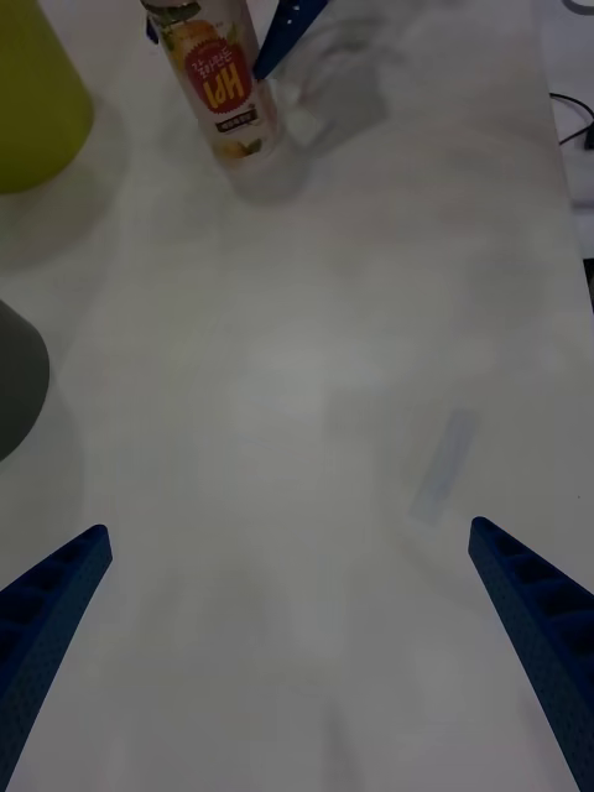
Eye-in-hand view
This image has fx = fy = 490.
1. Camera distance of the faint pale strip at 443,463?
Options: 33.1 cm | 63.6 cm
33.1 cm
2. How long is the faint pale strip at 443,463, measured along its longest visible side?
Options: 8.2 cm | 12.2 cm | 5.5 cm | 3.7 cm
8.2 cm
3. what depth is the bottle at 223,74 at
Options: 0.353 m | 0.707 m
0.353 m
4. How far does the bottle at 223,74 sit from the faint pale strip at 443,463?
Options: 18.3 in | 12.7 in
12.7 in
